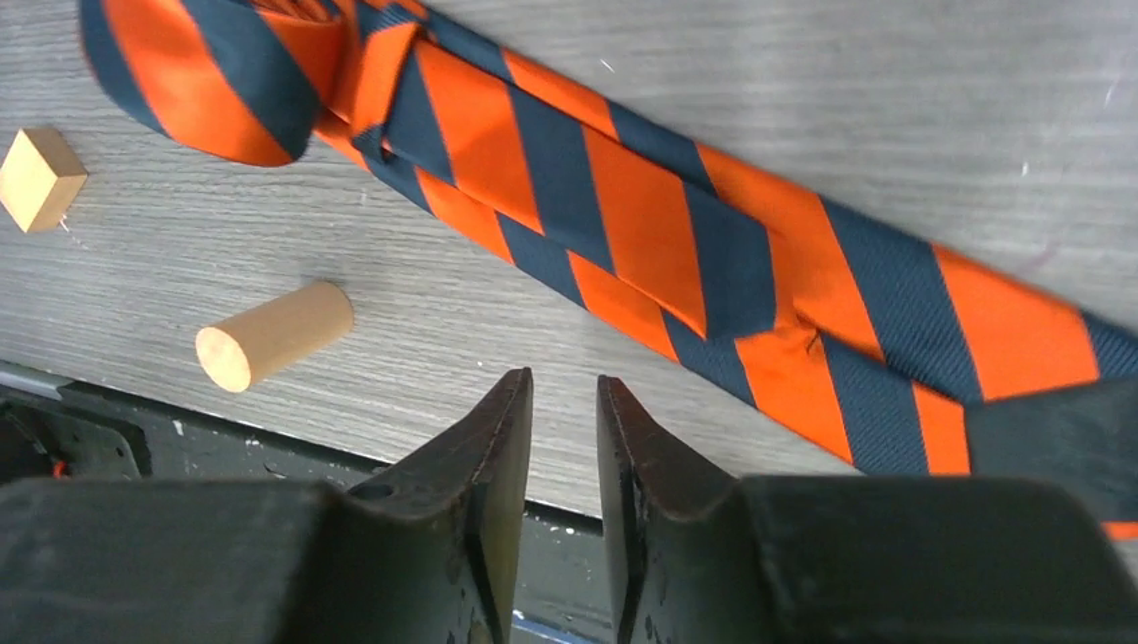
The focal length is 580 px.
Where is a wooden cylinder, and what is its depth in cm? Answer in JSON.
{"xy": [250, 345], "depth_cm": 19.1}
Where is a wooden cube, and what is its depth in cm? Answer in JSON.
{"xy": [40, 171], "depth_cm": 25.4}
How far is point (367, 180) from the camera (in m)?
0.206
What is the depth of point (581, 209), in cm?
16.9
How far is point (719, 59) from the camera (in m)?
0.150
